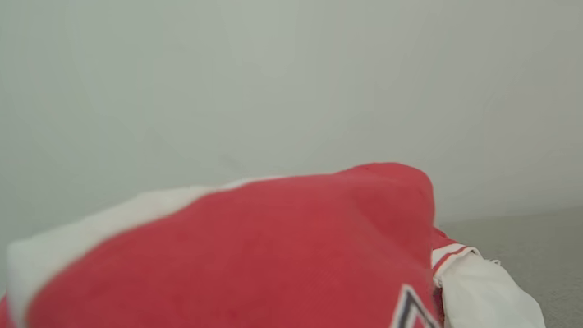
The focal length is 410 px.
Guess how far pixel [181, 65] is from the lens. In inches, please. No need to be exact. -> Approx. 23 in
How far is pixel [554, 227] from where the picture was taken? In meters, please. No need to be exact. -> Approx. 0.52 m
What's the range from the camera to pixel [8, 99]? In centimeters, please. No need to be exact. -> Approx. 55 cm
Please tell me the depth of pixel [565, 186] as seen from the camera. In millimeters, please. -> Approx. 746 mm
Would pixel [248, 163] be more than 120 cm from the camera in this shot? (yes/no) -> No
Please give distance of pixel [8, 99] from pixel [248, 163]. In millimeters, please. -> Approx. 348 mm
